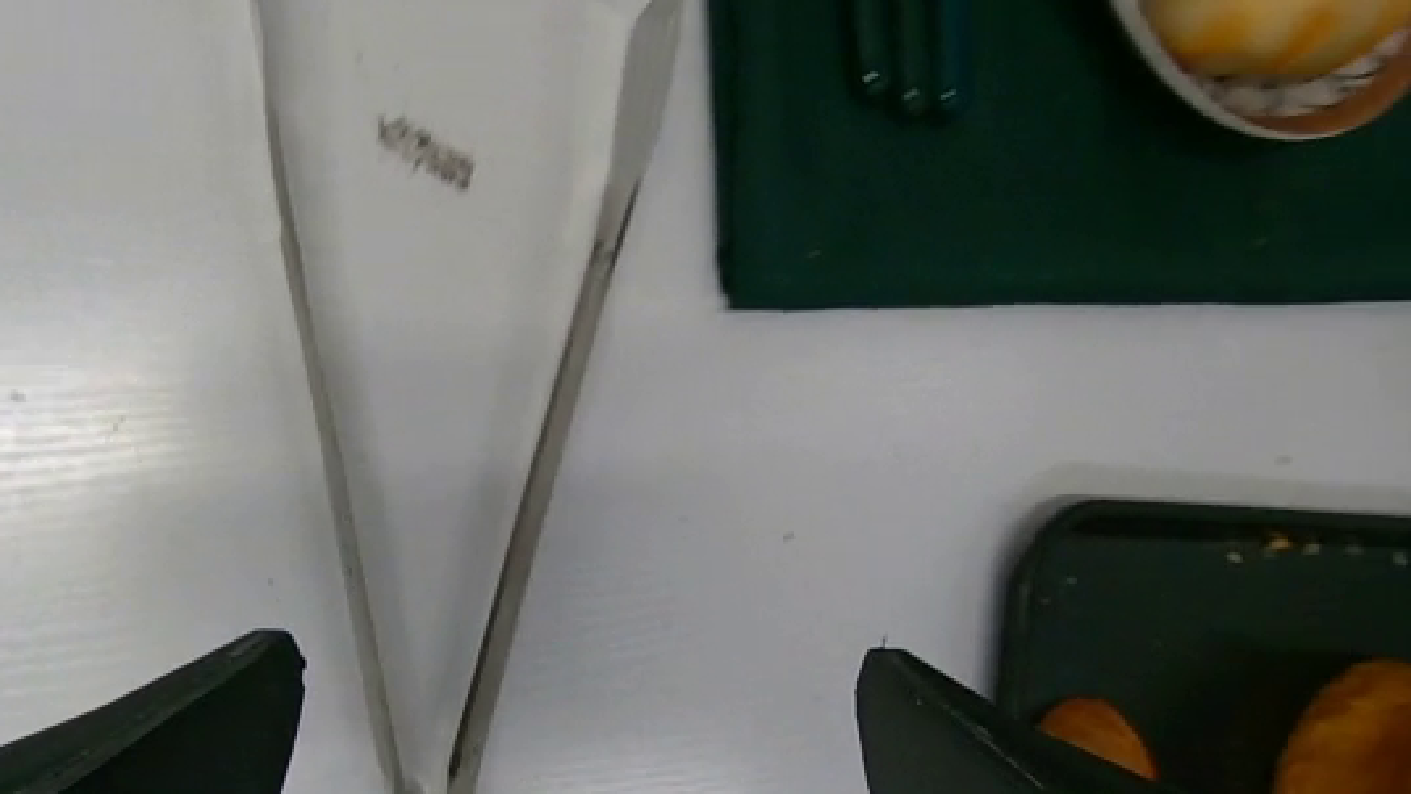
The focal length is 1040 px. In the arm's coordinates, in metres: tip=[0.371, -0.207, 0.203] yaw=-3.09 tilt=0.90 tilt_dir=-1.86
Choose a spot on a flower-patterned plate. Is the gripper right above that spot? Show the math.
Flower-patterned plate: at (1330, 103)
Spot straight below the gripper: (370, 573)
Offset right in the image ~ 0.363 m
Offset up in the image ~ 0.178 m
Image right, in the arm's axes = (cos(yaw), sin(yaw)) = (cos(-3.09), sin(-3.09)) = (-0.999, -0.052)
Image up, in the arm's axes = (-sin(yaw), cos(yaw)) = (0.052, -0.999)
Move = offset right * image right + offset up * image up = 0.363 * (-0.999, -0.052) + 0.178 * (0.052, -0.999) = (-0.353, -0.197) m
New position = tip + move = (0.371, -0.207) + (-0.353, -0.197) = (0.018, -0.404) m
Distance to move = sqrt((-0.353)**2 + (-0.197)**2) = 0.404 m
Lined up (within 0.02 m)? 0.404 >= 0.02, so no
